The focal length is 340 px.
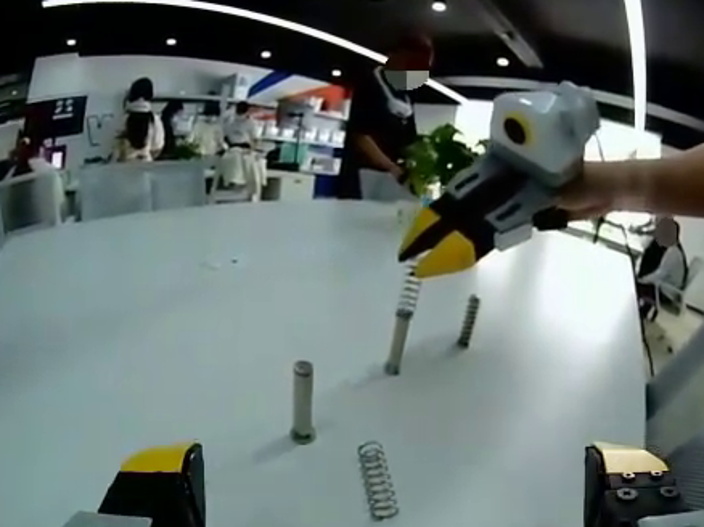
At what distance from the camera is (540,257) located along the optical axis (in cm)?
89.6

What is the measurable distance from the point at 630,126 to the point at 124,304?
500.7 cm

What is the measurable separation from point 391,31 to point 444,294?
440.0 cm

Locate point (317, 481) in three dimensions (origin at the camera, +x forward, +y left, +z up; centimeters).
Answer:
(16.8, 2.3, -12.6)

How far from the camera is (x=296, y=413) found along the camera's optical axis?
194 mm

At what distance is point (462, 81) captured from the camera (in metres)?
4.372

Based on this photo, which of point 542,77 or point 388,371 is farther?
point 542,77

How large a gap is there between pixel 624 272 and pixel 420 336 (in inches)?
43.77

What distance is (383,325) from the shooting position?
0.376 m

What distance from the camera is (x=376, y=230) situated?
35.69 inches

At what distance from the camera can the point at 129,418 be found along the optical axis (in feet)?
0.606

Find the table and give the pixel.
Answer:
(77, 307)

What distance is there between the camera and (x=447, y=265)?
0.797 feet

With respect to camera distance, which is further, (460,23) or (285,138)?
(285,138)

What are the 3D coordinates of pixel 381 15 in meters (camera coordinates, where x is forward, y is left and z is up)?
(3.291, -0.273, 3.019)

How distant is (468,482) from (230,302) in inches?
12.57

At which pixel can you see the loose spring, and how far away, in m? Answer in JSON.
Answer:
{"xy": [375, 481], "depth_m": 0.171}

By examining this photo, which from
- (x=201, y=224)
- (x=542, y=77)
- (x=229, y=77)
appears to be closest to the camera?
(x=201, y=224)

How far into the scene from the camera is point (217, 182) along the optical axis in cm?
269.1
